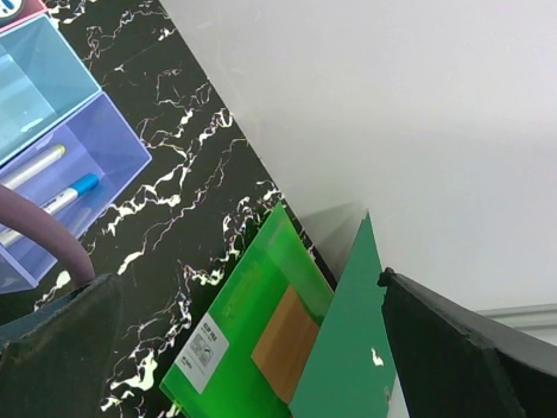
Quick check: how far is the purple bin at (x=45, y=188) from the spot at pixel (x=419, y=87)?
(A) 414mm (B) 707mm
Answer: A
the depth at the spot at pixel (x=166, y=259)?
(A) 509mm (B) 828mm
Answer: A
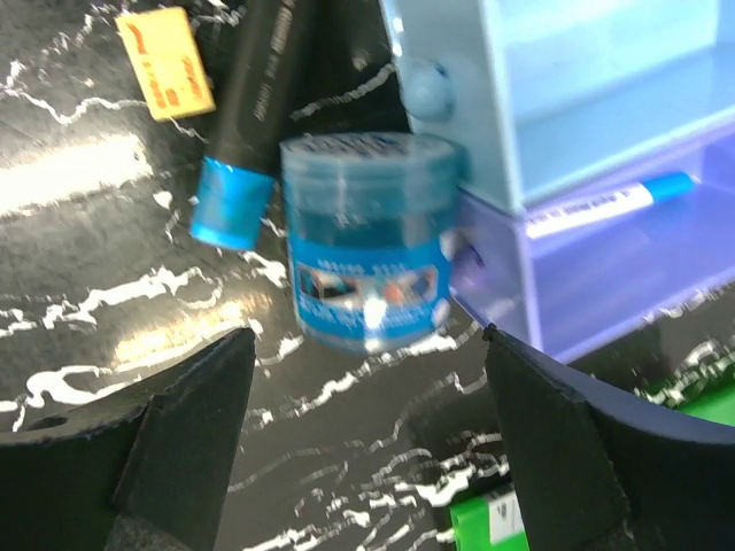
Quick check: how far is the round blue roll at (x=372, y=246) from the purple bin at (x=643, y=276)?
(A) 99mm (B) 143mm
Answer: B
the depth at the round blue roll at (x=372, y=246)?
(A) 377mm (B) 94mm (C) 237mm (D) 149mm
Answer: D
